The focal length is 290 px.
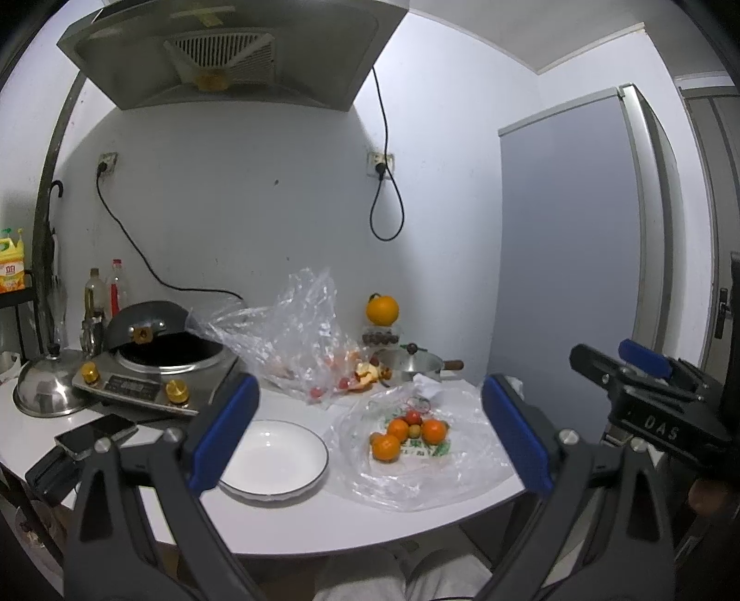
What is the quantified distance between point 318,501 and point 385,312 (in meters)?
0.575

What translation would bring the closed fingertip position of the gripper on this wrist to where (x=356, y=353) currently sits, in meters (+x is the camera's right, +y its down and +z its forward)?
(-0.030, 0.113, 0.618)

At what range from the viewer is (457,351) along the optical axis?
3.500ft

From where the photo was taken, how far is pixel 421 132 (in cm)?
91.7

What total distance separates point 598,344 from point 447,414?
1.285ft

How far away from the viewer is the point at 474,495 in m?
0.304

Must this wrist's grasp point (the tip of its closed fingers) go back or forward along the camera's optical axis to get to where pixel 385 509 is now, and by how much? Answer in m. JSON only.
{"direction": "forward", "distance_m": 0.158}

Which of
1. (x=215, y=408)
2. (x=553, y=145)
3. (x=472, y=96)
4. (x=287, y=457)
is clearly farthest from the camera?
(x=472, y=96)

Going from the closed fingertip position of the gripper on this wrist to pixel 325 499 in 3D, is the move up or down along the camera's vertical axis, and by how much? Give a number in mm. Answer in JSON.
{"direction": "down", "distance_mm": 228}

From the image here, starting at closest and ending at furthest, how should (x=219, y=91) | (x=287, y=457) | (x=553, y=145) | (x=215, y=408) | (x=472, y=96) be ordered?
(x=215, y=408) < (x=287, y=457) < (x=553, y=145) < (x=219, y=91) < (x=472, y=96)

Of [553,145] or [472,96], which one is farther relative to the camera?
[472,96]

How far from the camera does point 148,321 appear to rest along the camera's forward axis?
49.5cm

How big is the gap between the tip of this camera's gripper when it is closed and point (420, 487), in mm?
291

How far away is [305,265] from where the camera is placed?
2.832 feet

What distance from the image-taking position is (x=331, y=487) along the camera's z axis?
324 millimetres

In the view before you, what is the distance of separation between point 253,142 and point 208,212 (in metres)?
0.269

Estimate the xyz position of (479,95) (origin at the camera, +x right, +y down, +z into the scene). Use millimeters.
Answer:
(510, -925, 975)

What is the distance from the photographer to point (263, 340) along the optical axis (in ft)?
2.024

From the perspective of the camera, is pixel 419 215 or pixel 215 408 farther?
pixel 419 215

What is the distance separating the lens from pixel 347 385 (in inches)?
24.46

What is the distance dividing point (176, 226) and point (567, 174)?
113.6 centimetres

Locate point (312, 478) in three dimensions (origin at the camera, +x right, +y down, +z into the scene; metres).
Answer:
(-0.074, 0.240, 0.318)

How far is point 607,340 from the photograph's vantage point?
458 millimetres

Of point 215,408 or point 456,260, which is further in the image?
point 456,260

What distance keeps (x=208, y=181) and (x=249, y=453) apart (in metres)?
0.781

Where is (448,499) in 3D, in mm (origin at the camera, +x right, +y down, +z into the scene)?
(108, 269, 299)

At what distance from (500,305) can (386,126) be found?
688 millimetres
